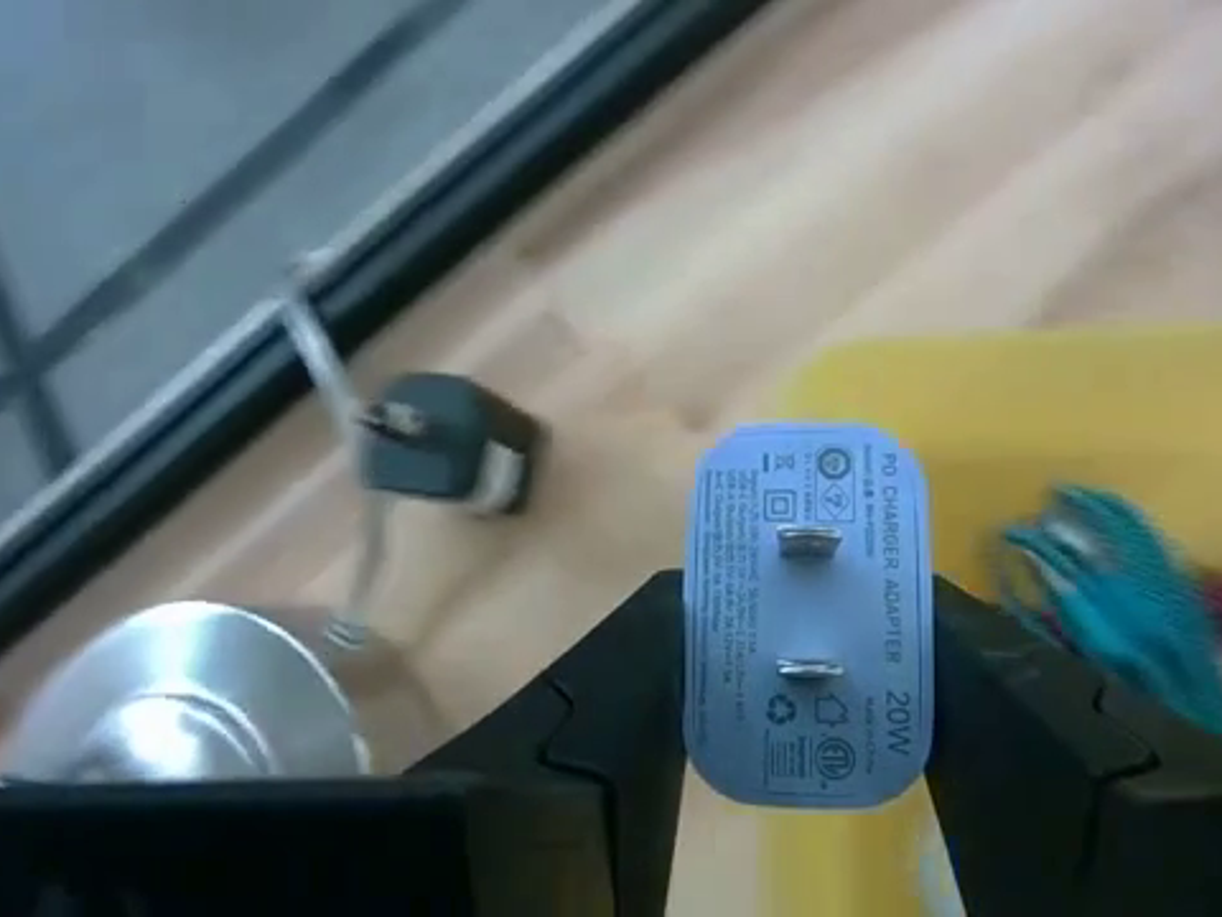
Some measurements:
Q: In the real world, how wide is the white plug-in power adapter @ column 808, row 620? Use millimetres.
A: About 27 millimetres.
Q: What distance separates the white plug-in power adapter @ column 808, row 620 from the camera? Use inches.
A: About 3.6 inches.
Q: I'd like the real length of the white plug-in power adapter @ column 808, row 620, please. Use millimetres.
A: About 42 millimetres.
